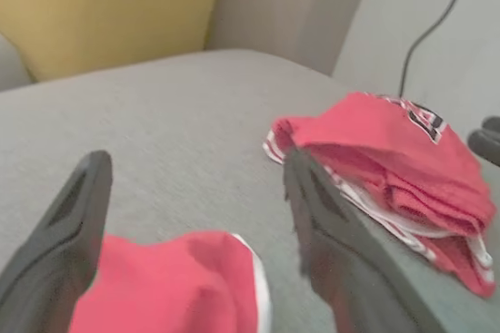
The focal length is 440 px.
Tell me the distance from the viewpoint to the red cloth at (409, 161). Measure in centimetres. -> 31.5 centimetres
